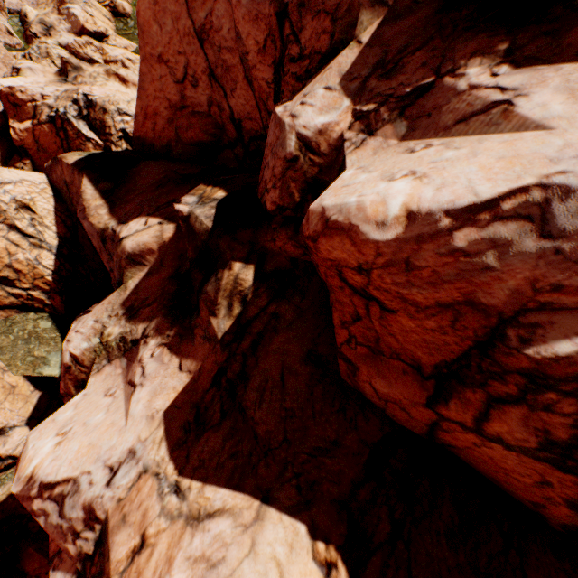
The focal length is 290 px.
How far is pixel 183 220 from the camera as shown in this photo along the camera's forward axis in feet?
43.6

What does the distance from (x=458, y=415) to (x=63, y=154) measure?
2963 cm

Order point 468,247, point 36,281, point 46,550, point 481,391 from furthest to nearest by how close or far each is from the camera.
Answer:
point 36,281, point 46,550, point 481,391, point 468,247

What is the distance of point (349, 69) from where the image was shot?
10578mm

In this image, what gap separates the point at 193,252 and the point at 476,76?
462 inches

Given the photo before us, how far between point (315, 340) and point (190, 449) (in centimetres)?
560

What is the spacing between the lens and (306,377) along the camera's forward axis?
992 centimetres

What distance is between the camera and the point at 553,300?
5180 mm

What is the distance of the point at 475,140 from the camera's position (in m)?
7.38

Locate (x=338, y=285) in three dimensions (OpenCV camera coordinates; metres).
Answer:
(1.45, -0.09, 8.54)

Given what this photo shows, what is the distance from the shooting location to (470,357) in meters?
6.22

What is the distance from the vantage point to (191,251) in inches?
519

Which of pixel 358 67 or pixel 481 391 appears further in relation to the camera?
pixel 358 67

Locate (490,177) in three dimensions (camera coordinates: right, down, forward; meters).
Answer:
(4.12, -2.27, 5.89)

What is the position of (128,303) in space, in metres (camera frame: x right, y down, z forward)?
(-8.75, 0.81, 15.78)

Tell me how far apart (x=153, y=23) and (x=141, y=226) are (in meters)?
13.1

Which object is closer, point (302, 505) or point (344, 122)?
point (302, 505)

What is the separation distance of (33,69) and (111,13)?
13.3m

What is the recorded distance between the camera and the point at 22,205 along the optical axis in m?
20.8

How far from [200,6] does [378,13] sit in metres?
11.7

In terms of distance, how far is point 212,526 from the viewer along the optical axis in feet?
25.2

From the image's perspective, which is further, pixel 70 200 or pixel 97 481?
pixel 70 200

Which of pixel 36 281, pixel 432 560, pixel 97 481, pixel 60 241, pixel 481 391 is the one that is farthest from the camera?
pixel 60 241
